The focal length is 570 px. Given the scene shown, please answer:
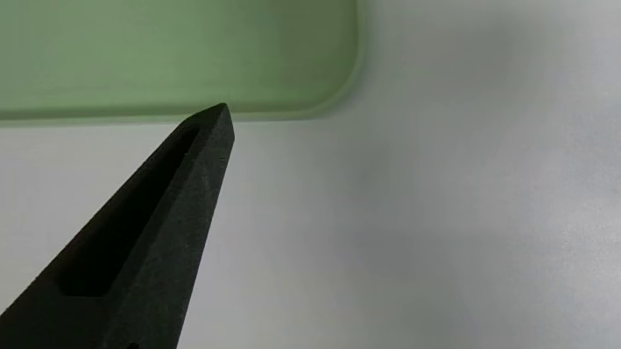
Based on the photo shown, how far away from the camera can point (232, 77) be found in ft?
0.93

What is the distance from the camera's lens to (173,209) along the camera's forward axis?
4.05 inches

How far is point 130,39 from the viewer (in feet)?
0.98

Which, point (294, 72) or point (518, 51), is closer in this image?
point (518, 51)

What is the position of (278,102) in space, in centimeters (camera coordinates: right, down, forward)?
(-1.4, -3.5, 27.8)

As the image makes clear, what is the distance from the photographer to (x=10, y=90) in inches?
13.05

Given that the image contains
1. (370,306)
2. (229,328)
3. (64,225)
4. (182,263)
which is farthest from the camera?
(64,225)

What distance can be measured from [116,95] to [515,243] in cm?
21.3

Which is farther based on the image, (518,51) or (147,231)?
(518,51)

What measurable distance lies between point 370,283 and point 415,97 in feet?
0.31

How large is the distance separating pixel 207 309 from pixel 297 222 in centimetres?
7.3

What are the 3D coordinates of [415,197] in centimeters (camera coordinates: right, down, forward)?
(5.0, 1.1, 26.4)

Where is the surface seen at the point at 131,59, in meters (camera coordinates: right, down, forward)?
(-0.088, -0.059, 0.301)

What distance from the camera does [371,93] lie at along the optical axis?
0.26m

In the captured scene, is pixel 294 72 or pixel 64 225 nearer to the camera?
pixel 294 72

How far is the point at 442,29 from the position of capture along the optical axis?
0.24 meters

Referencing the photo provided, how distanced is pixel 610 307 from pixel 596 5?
0.13 meters

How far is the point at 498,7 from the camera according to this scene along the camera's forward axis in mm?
234

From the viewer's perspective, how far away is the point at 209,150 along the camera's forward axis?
121 millimetres

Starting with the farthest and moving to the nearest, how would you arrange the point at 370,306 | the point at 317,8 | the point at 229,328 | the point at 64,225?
1. the point at 64,225
2. the point at 229,328
3. the point at 370,306
4. the point at 317,8

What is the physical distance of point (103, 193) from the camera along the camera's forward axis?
0.33 meters

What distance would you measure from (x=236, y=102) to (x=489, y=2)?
0.13 meters
